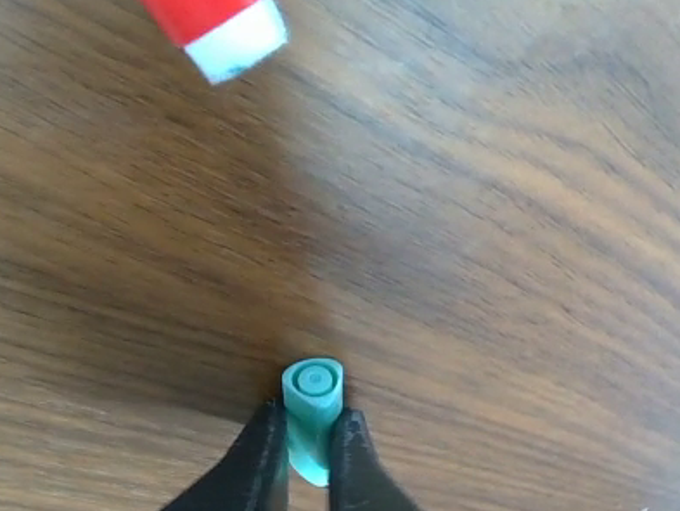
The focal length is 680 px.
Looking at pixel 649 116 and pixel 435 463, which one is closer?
pixel 649 116

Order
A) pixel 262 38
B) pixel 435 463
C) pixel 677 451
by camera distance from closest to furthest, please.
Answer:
pixel 262 38 < pixel 435 463 < pixel 677 451

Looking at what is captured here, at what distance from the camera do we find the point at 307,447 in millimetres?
139

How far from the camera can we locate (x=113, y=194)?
10.4cm

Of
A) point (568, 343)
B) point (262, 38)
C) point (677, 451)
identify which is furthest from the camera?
point (677, 451)

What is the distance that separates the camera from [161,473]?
15.5 cm

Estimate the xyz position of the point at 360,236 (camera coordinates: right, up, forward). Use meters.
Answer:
(0.004, 0.003, 0.118)

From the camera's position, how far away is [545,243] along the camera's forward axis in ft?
0.421

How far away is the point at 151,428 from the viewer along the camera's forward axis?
0.142 meters

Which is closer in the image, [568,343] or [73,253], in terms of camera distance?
[73,253]

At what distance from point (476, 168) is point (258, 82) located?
0.039 meters

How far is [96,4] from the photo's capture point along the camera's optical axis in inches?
3.38

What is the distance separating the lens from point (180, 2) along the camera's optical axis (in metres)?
0.077

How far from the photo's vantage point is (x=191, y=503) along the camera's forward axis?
0.087 meters

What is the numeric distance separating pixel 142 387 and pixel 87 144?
0.055m

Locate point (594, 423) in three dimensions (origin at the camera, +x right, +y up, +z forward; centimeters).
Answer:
(6.8, -4.5, 17.7)

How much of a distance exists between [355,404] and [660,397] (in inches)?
3.33

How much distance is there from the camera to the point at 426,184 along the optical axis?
0.114 m

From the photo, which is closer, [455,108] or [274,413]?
[455,108]

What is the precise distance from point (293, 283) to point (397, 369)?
0.036m

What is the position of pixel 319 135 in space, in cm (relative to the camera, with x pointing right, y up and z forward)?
(-0.3, 1.8, 10.4)

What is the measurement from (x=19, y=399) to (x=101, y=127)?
2.48 inches

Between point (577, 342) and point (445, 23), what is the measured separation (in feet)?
0.279
